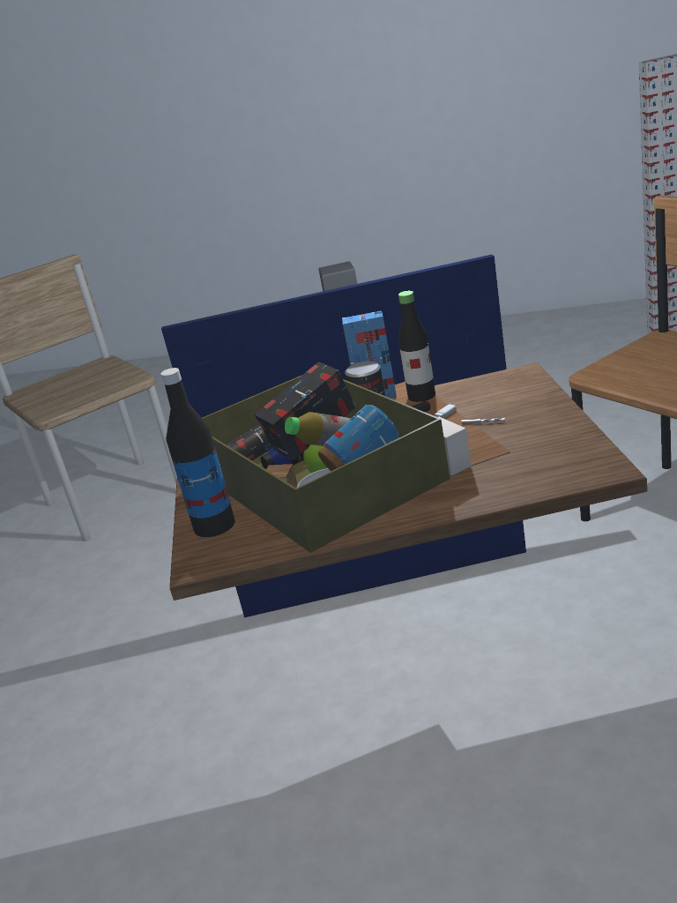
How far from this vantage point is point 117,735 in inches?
88.20

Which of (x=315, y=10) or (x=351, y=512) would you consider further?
(x=315, y=10)

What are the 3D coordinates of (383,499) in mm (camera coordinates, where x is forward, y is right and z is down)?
(1540, 76, 82)

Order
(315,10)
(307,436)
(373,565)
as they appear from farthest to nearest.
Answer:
(315,10), (373,565), (307,436)

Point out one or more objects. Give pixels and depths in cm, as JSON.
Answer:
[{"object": "jar", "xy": [358, 437], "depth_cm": 155.2}]

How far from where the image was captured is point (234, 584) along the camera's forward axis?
1489mm

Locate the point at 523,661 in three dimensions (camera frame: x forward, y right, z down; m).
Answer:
(2.205, 0.449, 0.511)

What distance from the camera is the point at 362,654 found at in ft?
7.67

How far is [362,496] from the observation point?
1.51 meters

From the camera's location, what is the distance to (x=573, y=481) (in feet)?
5.04

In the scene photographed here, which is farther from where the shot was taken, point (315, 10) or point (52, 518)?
point (315, 10)

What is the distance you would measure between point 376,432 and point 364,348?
40.3 cm

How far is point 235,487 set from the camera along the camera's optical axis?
65.51 inches

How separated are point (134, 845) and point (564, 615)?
3.828ft

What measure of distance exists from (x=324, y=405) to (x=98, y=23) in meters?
3.11

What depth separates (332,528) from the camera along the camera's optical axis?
4.912ft

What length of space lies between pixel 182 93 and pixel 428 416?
3055 millimetres

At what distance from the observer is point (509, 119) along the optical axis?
3.91m
